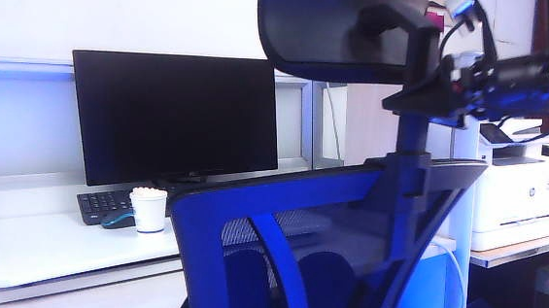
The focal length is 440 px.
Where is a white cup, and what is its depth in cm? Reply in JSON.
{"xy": [149, 210], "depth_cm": 93.1}
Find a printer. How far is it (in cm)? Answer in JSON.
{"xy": [523, 197], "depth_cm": 126.6}
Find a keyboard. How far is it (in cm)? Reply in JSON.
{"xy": [105, 204], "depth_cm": 110.8}
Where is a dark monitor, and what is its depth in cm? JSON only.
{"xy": [172, 115], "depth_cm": 120.5}
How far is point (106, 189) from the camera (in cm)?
122.1
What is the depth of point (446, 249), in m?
1.061
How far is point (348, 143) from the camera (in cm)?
122.9
